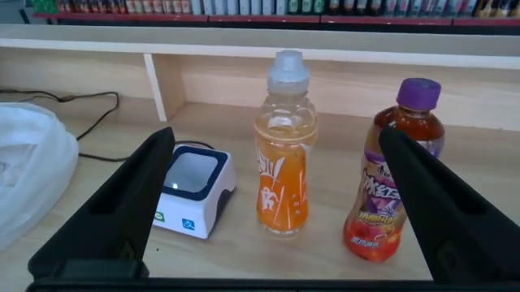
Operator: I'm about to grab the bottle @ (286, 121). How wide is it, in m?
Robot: Around 0.058 m, I'd say.
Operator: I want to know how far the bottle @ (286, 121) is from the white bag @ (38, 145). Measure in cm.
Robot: approx 36.7 cm
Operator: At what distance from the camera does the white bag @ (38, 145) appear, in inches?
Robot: Close to 15.0 in.
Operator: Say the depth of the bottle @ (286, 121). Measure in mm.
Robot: I'd estimate 250 mm.
